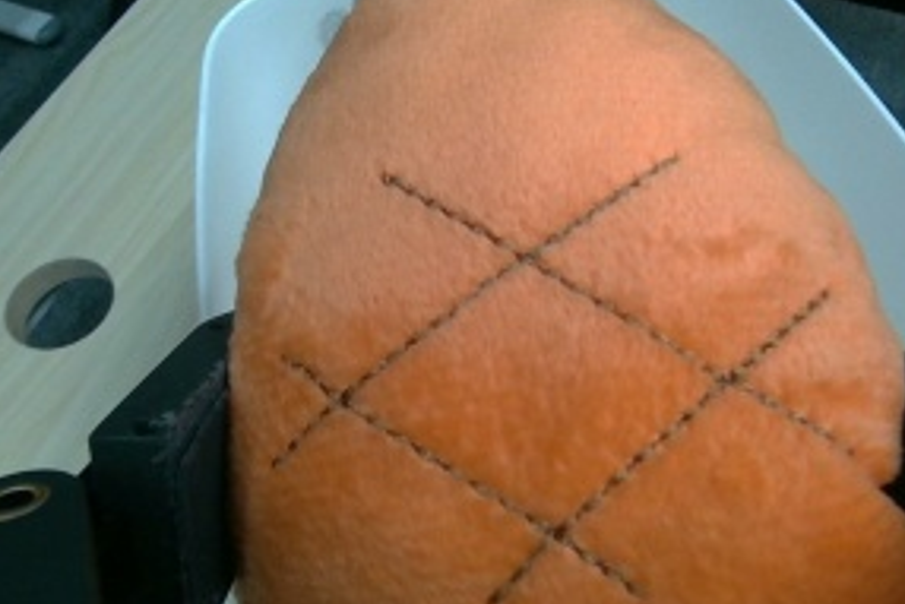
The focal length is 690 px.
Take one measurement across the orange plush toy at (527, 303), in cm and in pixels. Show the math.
Real size ≈ 6.2 cm
Endpoints: (238, 303), (878, 303)
Apparent size = 878 - 238 = 640 px
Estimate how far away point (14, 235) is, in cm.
33.6
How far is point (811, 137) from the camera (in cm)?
21.8
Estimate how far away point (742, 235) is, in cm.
6.2
